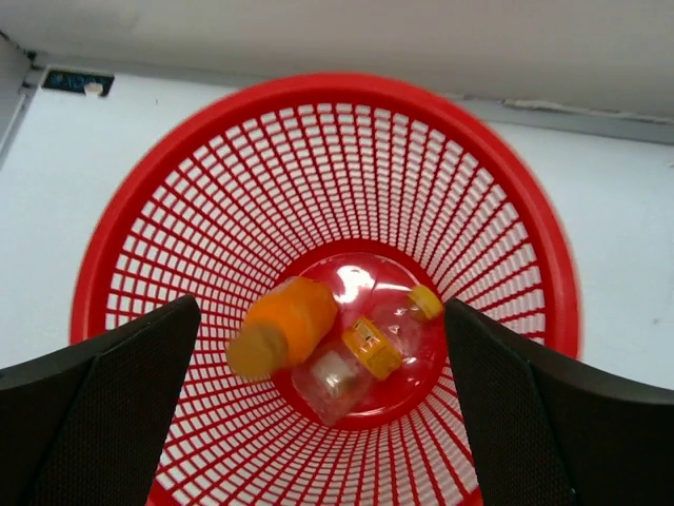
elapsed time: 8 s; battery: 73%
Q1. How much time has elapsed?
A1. The elapsed time is 8 seconds.

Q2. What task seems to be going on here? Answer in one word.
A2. Picking

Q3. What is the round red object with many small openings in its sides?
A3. It is a red plastic basket.

Q4. Of the point at <304, 27> and the stubby orange bottle located at <284, 325>, which is a longer way from the camera? Use a full sentence.
A4. Comparing the point at <304, 27> with the stubby orange bottle located at <284, 325>, the object at greater depth is the point at <304, 27>.

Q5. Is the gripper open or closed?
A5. The gripper is open.

